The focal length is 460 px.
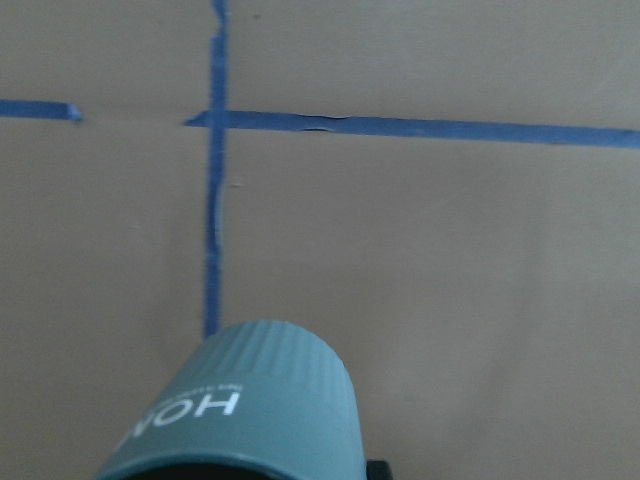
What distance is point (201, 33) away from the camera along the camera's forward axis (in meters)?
0.260

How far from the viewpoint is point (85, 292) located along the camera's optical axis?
0.271m

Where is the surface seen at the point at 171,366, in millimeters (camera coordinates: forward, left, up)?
(271, 88, -75)

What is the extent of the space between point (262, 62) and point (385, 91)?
0.232 ft

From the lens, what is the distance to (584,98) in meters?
0.253

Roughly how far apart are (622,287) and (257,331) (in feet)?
0.730

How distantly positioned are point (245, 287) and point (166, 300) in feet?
0.154

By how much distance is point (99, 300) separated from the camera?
271 millimetres

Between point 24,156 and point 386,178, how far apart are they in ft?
0.688

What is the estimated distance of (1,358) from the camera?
0.902 ft

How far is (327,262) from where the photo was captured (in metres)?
0.264

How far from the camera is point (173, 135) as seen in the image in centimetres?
26.4

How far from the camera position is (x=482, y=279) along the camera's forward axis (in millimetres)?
261

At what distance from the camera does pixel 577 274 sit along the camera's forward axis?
0.850 feet

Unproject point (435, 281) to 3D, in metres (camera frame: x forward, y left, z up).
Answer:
(0.262, -0.065, -0.024)

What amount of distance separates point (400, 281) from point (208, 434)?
181 millimetres

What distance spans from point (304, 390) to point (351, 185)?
0.161 m

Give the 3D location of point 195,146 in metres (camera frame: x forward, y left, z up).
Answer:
(0.264, 0.072, 0.052)
